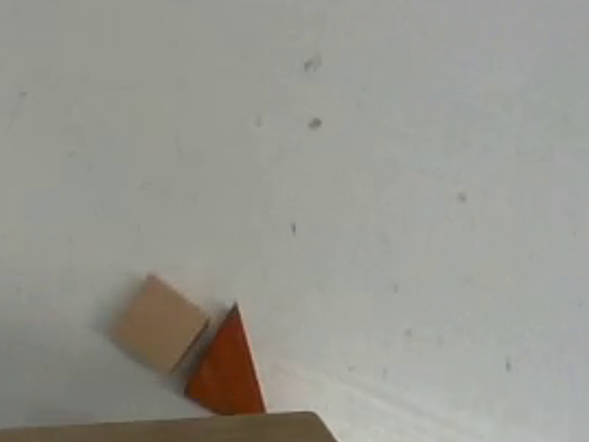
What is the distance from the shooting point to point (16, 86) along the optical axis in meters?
0.374

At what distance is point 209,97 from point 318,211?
0.068 metres

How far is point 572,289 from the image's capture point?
1.240 ft

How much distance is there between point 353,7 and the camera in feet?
1.298

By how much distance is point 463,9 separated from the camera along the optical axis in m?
0.400

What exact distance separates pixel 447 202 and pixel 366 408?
0.094 m

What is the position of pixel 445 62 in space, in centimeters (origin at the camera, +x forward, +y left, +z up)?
(39.4, -6.3, 6.7)

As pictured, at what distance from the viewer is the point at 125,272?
0.362m

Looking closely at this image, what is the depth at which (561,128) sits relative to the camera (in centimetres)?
39.2

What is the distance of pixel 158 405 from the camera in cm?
35.1

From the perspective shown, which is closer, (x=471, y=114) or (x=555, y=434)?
(x=555, y=434)

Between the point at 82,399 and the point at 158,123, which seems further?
the point at 158,123

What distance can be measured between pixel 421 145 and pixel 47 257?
0.167 meters

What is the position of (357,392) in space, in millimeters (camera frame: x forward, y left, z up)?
(360, -26, -72)

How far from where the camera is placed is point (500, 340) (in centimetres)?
37.0

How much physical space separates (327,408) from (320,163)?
4.11 inches

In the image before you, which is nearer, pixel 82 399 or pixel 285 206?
pixel 82 399

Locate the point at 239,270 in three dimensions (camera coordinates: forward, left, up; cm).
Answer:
(36.6, 2.4, -2.1)

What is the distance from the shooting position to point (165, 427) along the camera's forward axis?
148 mm

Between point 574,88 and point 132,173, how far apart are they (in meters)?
0.193

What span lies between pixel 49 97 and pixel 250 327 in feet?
0.437
